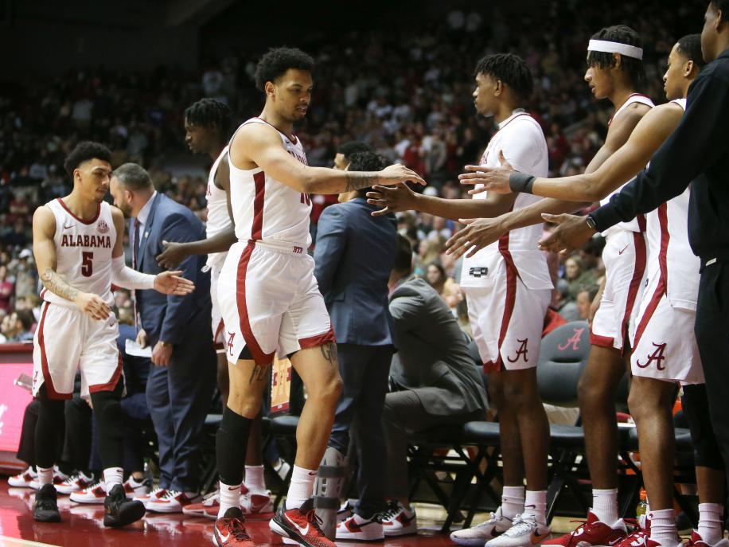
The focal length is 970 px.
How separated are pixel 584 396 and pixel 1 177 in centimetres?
1998

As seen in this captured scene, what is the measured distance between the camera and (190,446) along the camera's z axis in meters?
6.11

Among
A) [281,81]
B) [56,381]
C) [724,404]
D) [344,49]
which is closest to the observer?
[724,404]

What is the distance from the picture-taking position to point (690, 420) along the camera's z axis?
13.8 ft

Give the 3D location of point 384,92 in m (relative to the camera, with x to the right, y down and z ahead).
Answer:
(0.45, -4.02, 21.70)

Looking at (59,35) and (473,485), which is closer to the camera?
(473,485)

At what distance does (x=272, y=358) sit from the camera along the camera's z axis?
4.62 m

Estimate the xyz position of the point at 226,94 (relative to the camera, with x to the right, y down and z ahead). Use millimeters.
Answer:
(-3478, -4510, 24564)

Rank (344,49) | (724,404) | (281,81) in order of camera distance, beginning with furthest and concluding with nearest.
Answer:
1. (344,49)
2. (281,81)
3. (724,404)

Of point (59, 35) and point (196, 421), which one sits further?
point (59, 35)

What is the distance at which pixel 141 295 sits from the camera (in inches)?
261

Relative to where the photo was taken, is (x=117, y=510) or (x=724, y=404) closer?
(x=724, y=404)

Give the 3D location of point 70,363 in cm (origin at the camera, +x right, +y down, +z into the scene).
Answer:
(-172, 53, 571)

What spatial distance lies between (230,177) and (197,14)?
2221 centimetres

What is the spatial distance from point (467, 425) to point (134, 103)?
20884 millimetres

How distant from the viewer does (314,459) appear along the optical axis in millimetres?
4446

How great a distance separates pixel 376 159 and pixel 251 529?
2.12 metres

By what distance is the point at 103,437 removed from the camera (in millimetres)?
5550

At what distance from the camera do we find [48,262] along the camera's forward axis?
18.7 feet

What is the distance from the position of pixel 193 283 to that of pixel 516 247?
7.60 ft

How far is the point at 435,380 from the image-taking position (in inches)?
226

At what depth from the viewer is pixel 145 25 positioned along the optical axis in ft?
86.7

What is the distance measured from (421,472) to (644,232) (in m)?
2.18
